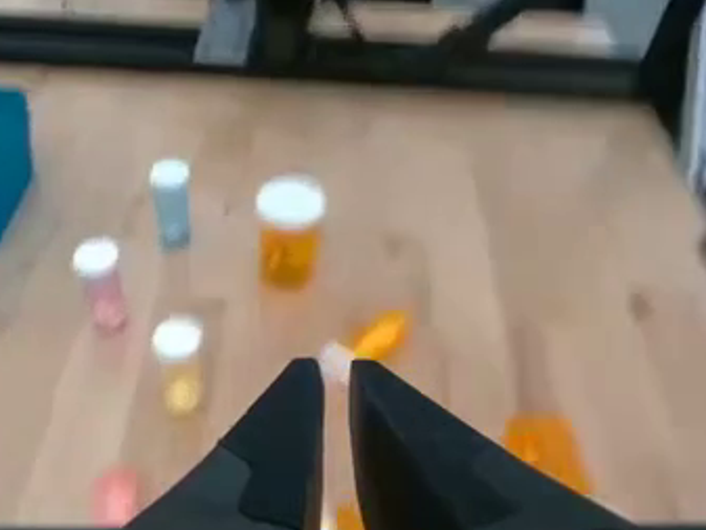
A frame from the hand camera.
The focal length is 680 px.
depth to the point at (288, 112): 62.4 cm
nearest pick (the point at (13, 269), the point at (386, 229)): the point at (13, 269)
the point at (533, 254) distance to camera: 52.4 cm
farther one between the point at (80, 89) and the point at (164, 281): the point at (80, 89)
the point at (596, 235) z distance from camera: 54.6 cm
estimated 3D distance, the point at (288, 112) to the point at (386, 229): 17.2 cm
